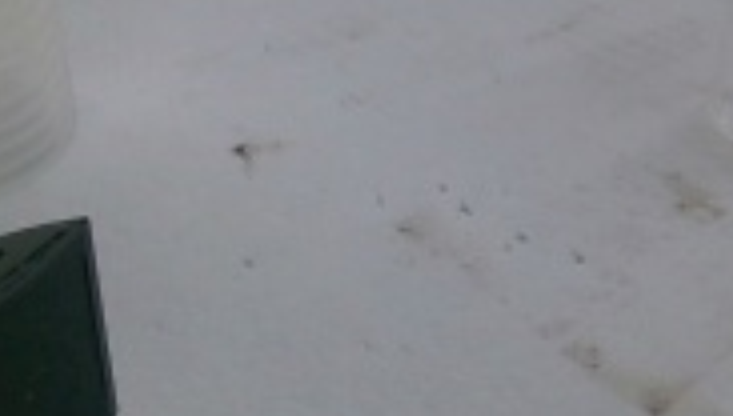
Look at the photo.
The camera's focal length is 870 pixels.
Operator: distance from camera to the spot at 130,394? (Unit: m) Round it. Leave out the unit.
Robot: 0.16
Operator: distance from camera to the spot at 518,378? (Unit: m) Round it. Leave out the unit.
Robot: 0.17
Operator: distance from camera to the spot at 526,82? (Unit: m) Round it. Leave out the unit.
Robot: 0.27
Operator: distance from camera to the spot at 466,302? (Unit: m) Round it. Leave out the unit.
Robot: 0.19
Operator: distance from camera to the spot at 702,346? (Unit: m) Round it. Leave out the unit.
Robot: 0.18
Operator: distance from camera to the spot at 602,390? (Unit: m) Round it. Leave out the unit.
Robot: 0.17
